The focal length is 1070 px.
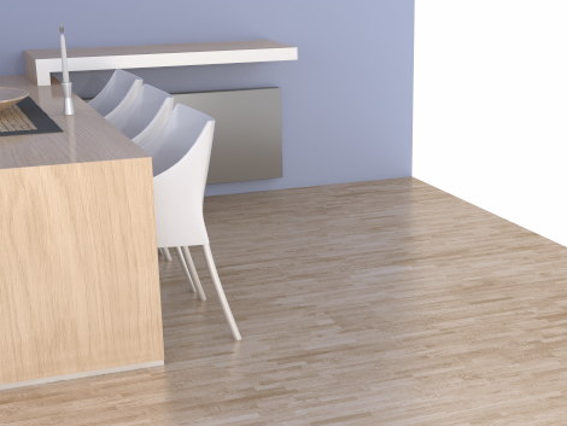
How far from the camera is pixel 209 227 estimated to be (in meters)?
5.39

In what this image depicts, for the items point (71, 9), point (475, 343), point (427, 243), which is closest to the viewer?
point (475, 343)

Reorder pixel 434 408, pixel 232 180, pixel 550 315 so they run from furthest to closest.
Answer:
pixel 232 180
pixel 550 315
pixel 434 408

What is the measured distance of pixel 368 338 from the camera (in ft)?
12.6

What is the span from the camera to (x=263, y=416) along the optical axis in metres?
3.23

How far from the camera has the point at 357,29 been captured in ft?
20.1

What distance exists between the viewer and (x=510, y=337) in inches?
150

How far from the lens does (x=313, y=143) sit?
6.18 m

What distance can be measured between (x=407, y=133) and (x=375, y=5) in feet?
2.52

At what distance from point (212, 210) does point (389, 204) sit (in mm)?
945

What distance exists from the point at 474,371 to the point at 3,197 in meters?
1.61

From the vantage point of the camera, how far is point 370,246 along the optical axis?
499 centimetres

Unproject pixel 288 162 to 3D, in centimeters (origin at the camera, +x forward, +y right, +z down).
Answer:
(616, 3, -29)

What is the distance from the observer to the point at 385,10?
242 inches

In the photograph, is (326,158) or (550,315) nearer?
(550,315)

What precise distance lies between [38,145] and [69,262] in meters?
0.47

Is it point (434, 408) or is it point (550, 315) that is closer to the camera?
point (434, 408)

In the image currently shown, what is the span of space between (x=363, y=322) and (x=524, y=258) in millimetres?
1102

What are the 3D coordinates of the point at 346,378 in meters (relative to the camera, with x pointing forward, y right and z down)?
(3.50, 0.21, 0.54)

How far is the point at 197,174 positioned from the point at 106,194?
1.24 ft

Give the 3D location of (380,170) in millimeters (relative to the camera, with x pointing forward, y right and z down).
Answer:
(6364, 578, -249)

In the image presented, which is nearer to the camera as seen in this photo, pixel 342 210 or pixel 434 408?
pixel 434 408

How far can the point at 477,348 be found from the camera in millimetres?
3724
